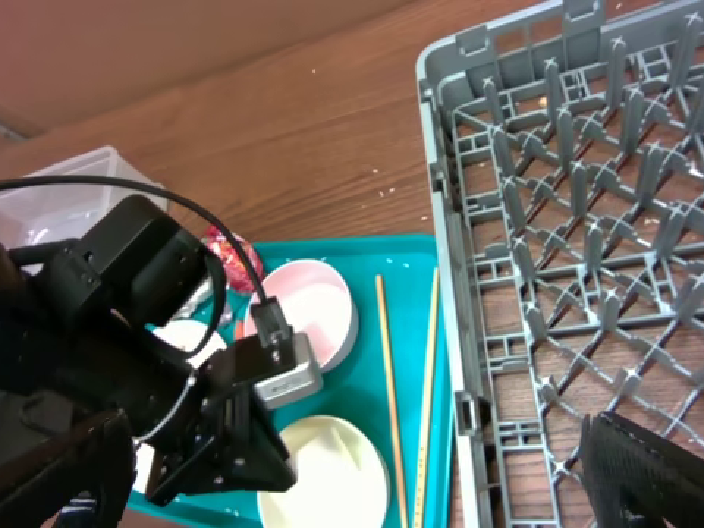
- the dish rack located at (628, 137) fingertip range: 419 mm
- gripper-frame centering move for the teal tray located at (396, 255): 37 mm right, then 129 mm down
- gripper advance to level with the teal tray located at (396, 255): 384 mm
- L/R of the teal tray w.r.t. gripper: Right
